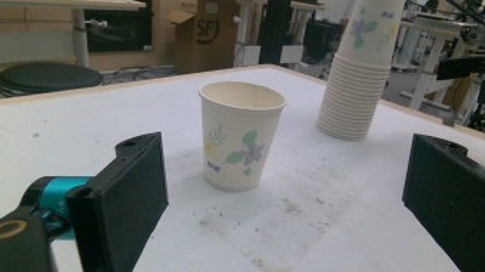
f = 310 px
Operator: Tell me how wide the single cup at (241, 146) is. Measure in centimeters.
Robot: My estimate is 5.8 centimetres.
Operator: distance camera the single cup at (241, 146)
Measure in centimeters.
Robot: Its depth is about 24.8 centimetres.
